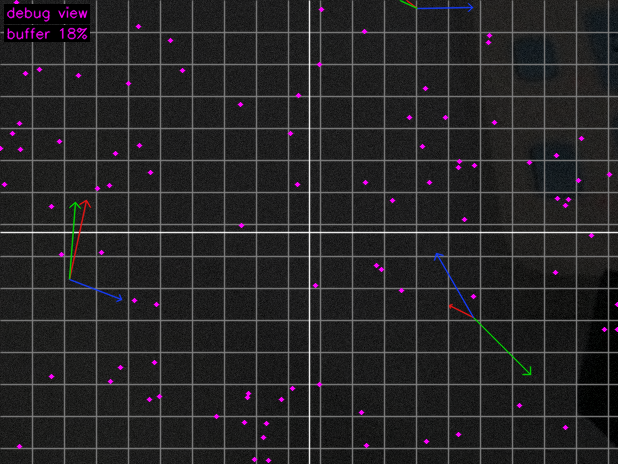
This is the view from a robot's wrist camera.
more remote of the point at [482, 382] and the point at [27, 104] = point at [27, 104]
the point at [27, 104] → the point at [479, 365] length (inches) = 8
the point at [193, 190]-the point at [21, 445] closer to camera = point at [21, 445]
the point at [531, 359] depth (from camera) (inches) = 7
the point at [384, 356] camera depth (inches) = 7
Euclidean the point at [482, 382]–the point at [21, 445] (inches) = 6
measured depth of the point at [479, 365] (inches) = 7
